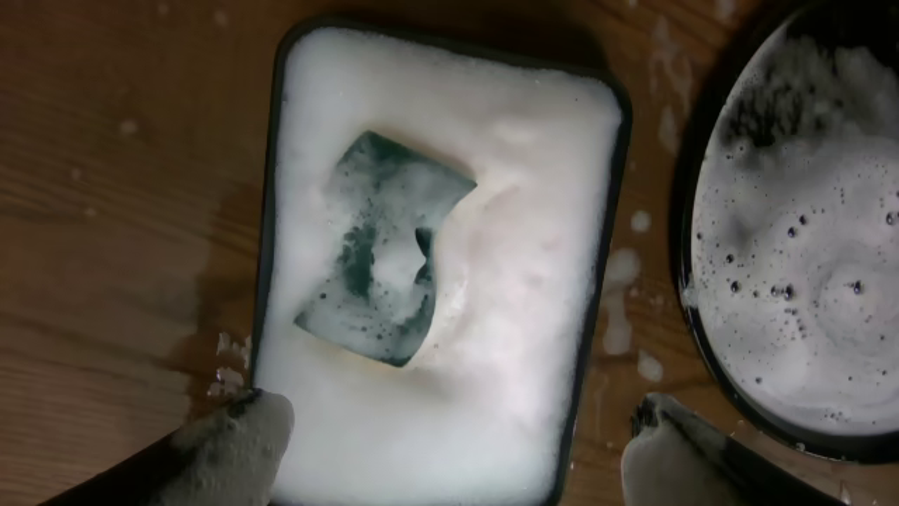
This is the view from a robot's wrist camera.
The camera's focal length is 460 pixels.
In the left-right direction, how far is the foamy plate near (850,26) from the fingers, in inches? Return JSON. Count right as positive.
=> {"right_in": 10.1}
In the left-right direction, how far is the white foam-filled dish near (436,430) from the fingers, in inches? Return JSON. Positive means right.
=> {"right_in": -0.4}
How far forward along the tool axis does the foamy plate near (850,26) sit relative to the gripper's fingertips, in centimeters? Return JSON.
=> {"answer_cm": 25.9}
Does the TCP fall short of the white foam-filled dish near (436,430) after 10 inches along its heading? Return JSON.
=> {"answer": false}
